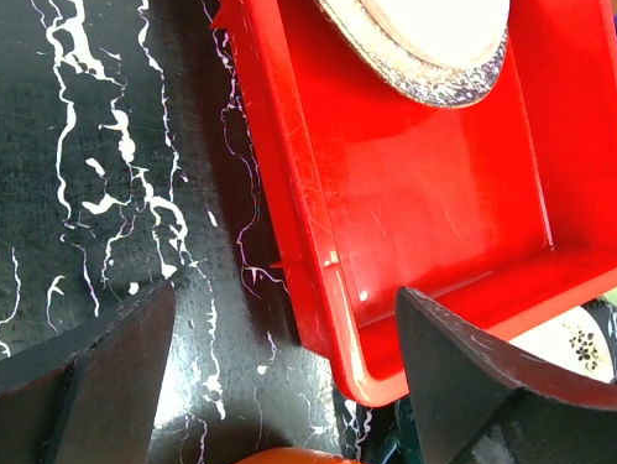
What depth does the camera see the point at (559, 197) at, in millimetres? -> 408 mm
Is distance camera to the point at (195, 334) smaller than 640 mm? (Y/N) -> Y
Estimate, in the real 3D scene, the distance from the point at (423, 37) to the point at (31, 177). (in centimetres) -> 24.6 cm
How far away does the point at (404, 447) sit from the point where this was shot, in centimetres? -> 30.1 cm
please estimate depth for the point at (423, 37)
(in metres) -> 0.312 m
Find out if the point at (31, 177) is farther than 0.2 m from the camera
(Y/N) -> Y
